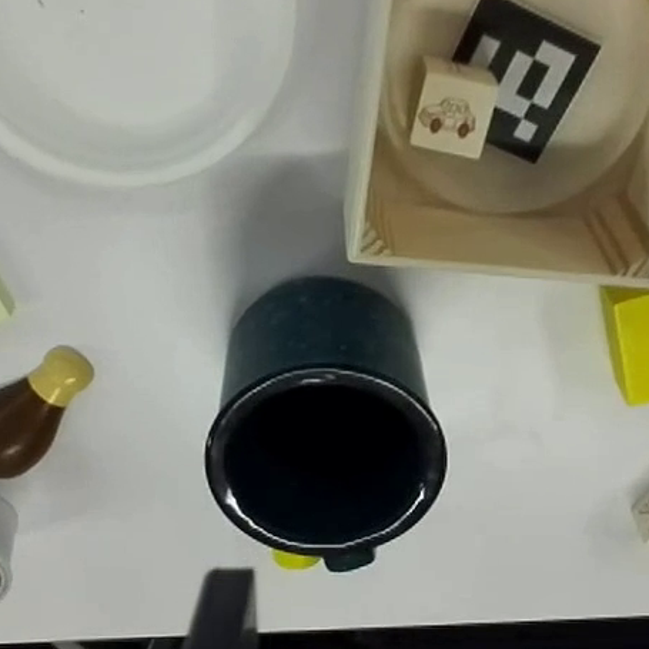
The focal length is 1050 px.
Q1. gripper aperture needed for the dark mug at (324, 428)? In meters, please.
A1. The breadth of the dark mug at (324, 428) is about 0.098 metres.

Q2. distance the black-and-white patterned card at (537, 77) and the pale wooden box at (509, 244)
In meters, please.
A2. The actual distance between the black-and-white patterned card at (537, 77) and the pale wooden box at (509, 244) is close to 0.069 metres.

Q3. How far should the jaws open to grab the small light wooden cube at (452, 107)? In meters, please.
A3. The small light wooden cube at (452, 107) is approximately 0.030 metres in width.

Q4. What's farther from the viewpoint: the dark mug at (324, 428) or the black-and-white patterned card at (537, 77)?
A4. Measured from the camera, the farther of the dark mug at (324, 428) and the black-and-white patterned card at (537, 77) is the dark mug.

Q5. Work out how far the pale wooden box at (509, 244) is from the camera's viewpoint. In meters, please.
A5. In this image, the depth of the pale wooden box at (509, 244) is roughly 0.452 metres.

